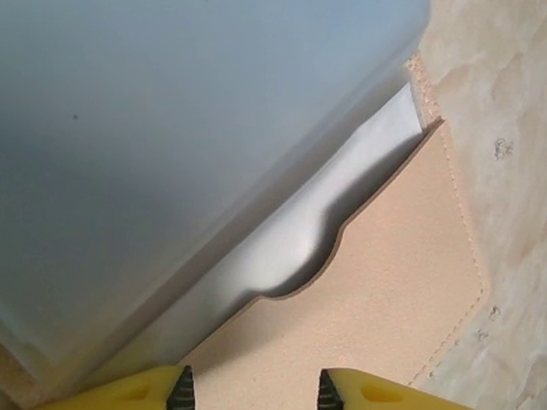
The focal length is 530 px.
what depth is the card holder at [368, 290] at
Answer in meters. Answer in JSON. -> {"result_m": 0.139}
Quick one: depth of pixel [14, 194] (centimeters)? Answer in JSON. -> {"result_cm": 6.8}
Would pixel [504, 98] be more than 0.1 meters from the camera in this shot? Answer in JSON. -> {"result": true}
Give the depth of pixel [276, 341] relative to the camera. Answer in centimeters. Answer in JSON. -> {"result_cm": 11.6}
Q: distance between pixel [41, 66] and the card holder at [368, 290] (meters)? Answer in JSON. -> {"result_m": 0.099}
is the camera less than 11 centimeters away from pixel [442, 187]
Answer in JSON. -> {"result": false}
